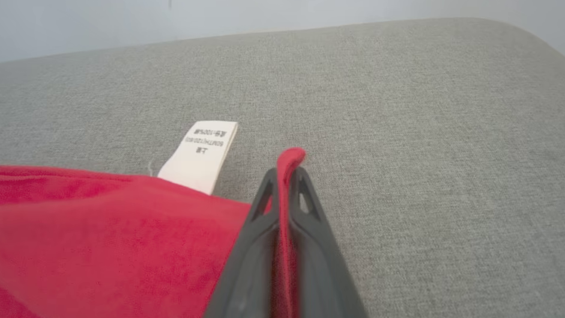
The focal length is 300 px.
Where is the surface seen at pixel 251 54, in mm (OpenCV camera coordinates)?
(-28, -94, 261)

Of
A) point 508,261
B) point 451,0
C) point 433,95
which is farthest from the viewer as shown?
point 451,0

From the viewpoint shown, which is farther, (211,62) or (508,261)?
(211,62)

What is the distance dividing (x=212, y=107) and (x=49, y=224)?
114mm

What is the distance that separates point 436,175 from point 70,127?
0.239 metres

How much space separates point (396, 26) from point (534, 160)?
7.79 inches

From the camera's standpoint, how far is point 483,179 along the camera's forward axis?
6.15 inches

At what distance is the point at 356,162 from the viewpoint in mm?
168

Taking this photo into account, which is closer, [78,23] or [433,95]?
[433,95]

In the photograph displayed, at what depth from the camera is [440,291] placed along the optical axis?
121 millimetres

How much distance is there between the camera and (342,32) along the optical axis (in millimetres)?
287

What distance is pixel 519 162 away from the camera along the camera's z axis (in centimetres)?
16.3

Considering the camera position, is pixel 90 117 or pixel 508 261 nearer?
pixel 508 261

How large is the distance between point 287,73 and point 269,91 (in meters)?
0.028

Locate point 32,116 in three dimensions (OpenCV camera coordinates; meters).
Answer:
(-0.185, -0.032, 0.218)

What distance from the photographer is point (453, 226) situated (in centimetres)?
13.9

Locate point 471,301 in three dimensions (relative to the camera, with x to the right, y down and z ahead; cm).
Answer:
(7.7, 5.9, 11.8)

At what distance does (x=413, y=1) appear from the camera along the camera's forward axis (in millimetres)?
431

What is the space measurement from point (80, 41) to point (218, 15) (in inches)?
10.46

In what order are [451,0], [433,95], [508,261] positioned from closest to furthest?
[508,261] < [433,95] < [451,0]

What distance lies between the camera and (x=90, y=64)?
270 millimetres

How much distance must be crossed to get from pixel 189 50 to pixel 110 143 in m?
0.126

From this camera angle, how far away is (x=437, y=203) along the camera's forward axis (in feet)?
0.485
